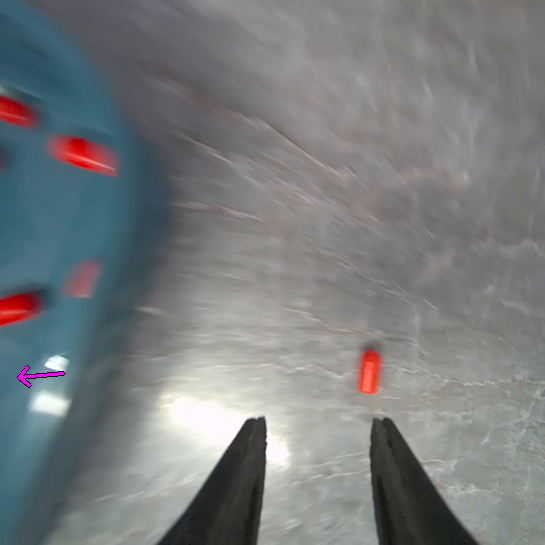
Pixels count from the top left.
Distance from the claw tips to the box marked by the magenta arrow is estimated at fifteen centimetres.
